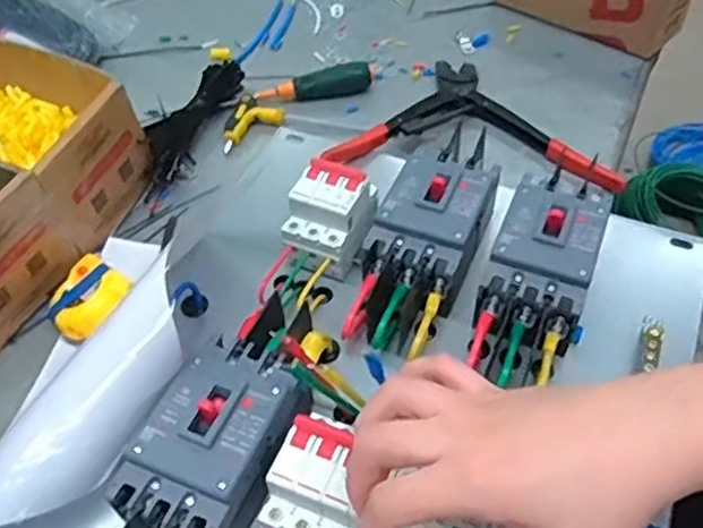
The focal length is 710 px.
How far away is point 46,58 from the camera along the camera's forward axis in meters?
0.71

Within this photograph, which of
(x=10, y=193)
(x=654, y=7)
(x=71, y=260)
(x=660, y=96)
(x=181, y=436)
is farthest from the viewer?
(x=660, y=96)

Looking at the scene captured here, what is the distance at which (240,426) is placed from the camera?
440mm

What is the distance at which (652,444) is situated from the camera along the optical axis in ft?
1.05

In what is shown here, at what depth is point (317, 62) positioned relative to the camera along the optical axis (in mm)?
878

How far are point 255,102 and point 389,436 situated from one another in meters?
0.54

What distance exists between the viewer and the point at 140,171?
27.43 inches

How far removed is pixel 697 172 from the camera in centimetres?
119.0

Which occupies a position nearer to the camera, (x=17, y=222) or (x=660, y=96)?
(x=17, y=222)

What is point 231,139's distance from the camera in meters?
0.76

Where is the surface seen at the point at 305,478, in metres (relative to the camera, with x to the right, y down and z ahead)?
(-0.027, 0.125, 0.413)

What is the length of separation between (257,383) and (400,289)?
0.489 ft

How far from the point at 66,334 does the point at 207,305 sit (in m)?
0.12

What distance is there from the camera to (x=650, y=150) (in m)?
1.35

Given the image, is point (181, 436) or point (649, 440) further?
point (181, 436)

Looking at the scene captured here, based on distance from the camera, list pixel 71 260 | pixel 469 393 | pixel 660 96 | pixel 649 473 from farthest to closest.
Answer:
pixel 660 96 > pixel 71 260 > pixel 469 393 > pixel 649 473

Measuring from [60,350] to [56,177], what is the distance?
0.475 ft

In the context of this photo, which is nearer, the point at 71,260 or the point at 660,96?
the point at 71,260

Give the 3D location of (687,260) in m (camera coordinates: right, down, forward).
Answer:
(0.290, -0.003, 0.612)

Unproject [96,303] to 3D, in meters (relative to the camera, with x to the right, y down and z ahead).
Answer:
(-0.207, 0.032, 0.578)

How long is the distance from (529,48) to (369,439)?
26.69 inches

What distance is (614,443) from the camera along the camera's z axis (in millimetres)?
321

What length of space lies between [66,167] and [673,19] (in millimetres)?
680
